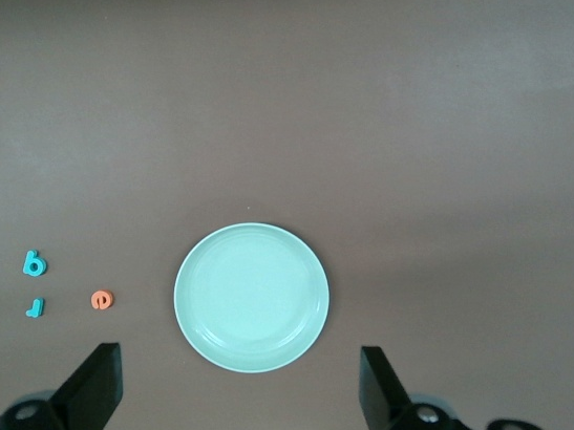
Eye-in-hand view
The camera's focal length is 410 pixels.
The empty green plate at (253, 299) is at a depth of 54 cm.
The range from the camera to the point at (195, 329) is 53 cm.
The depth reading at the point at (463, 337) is 57 cm.
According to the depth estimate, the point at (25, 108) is 50 cm from the camera.
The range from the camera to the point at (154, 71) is 50 cm.
